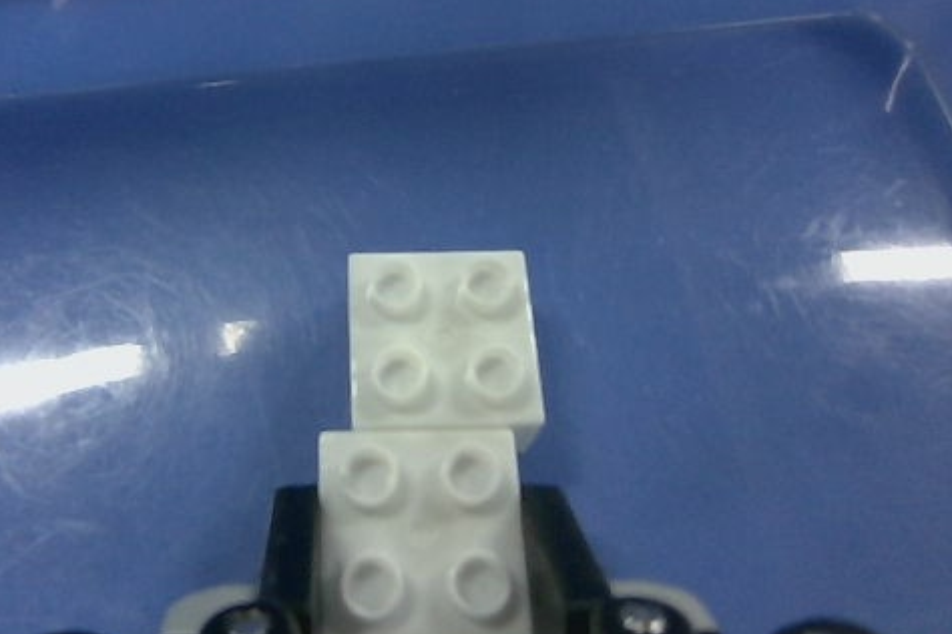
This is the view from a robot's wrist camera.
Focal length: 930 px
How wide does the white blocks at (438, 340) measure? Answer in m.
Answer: Roughly 0.032 metres
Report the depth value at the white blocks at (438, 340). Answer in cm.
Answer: Roughly 15.9 centimetres
